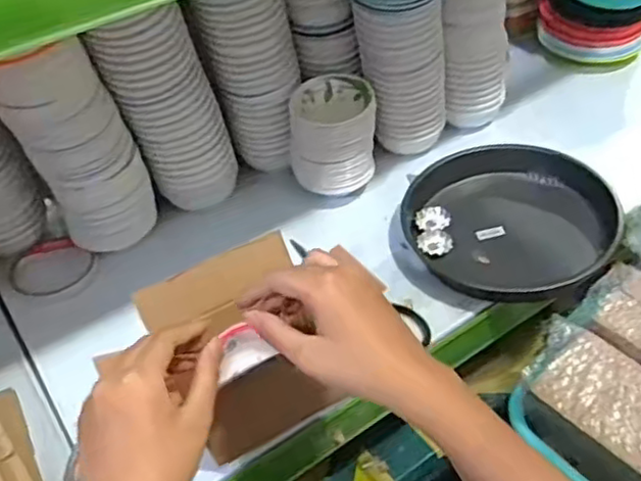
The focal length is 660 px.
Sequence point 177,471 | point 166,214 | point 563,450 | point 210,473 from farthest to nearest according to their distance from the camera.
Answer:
point 166,214 → point 563,450 → point 210,473 → point 177,471

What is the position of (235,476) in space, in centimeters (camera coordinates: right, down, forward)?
(-6.6, 19.1, 53.1)

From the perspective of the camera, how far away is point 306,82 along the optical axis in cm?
73.4

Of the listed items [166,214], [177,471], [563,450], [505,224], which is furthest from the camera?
[166,214]

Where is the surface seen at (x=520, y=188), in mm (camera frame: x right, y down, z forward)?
(222, -55, 713)

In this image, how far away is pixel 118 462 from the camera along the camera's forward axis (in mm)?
375

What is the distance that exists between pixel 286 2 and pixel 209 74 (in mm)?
105

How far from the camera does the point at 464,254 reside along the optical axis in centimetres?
66.1

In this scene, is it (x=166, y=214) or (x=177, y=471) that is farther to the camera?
(x=166, y=214)

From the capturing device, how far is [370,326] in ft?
1.304

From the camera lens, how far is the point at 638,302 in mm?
609

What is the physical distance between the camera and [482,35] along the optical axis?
74.7cm

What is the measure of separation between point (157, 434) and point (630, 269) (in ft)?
1.604

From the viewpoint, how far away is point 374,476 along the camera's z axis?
0.645 metres

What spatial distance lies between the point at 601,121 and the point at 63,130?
0.632 m

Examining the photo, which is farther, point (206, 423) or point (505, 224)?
point (505, 224)

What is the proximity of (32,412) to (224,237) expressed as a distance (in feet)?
0.884

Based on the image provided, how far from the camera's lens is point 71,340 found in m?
0.698

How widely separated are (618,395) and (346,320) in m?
0.306

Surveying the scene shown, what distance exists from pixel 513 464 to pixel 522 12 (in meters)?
0.720

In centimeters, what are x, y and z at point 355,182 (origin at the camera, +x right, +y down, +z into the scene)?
(4.4, -6.2, 74.5)

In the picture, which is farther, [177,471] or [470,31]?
[470,31]

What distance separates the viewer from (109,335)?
715 millimetres
